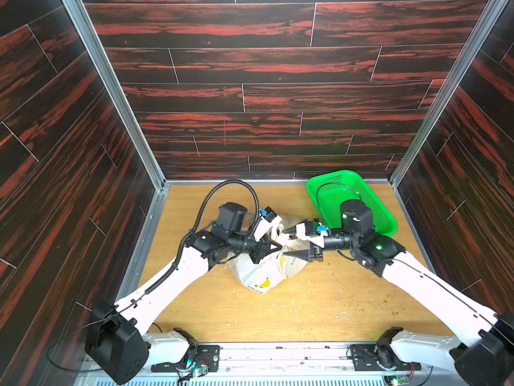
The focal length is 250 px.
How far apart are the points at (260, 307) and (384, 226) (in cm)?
59.0
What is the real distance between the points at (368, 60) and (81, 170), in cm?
97.4
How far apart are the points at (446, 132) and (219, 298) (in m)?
1.028
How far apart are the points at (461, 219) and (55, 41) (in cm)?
133.1
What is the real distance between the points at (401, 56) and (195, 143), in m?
0.827
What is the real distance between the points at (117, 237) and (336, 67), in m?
0.996
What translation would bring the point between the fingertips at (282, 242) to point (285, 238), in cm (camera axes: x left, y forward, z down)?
-0.9, 0.7, -0.9
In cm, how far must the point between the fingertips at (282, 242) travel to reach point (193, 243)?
23.6
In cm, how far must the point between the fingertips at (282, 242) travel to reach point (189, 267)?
25.8
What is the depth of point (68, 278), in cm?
69.5
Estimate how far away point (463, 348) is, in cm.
48.4
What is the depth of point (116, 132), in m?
0.917
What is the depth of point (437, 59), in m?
0.820
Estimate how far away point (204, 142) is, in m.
1.067
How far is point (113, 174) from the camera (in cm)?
89.5
